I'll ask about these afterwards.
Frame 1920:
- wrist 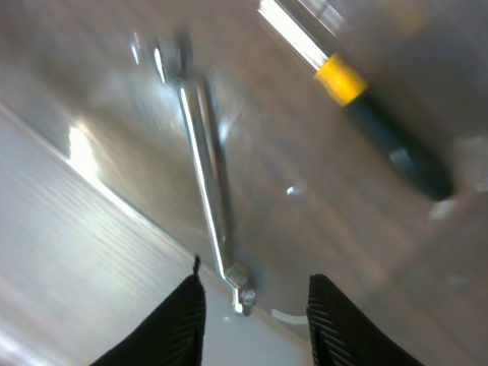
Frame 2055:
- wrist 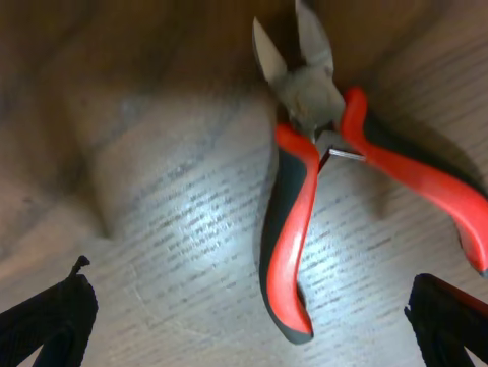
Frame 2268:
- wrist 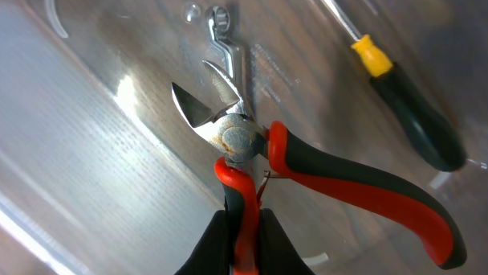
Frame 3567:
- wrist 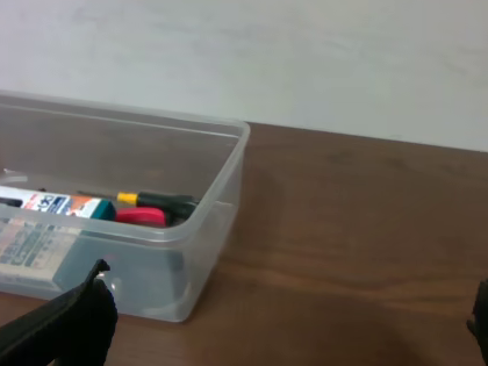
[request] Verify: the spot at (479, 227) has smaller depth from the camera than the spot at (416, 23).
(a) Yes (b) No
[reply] a
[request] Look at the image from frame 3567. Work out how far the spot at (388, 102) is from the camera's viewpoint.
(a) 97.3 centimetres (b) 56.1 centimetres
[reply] b
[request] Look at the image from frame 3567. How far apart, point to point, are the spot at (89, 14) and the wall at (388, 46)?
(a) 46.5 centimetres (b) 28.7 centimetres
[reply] a
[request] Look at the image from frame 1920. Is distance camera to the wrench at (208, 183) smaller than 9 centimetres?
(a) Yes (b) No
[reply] b
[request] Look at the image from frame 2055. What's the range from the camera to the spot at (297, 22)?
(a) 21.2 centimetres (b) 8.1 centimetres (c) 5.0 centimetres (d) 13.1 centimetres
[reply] b
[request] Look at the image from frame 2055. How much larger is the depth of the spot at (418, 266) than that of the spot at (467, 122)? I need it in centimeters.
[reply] 2.5 centimetres
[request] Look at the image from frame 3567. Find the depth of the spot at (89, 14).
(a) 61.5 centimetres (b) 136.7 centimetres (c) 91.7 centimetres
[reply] a
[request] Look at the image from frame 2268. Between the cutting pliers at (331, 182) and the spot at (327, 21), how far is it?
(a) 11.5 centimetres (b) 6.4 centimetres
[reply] a
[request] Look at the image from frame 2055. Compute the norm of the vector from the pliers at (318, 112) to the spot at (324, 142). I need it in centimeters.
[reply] 1.0 centimetres
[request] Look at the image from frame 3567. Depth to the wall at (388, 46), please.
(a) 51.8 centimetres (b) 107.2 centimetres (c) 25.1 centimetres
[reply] a
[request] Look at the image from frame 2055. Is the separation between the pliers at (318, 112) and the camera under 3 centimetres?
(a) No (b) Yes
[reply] a
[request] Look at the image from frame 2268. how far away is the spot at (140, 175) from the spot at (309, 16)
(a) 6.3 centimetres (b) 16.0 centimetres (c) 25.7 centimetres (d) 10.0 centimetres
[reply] b
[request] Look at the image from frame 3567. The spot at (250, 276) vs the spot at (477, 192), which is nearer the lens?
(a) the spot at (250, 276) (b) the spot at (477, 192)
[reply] a
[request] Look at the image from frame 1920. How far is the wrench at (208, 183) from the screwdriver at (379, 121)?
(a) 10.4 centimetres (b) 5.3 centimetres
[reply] a
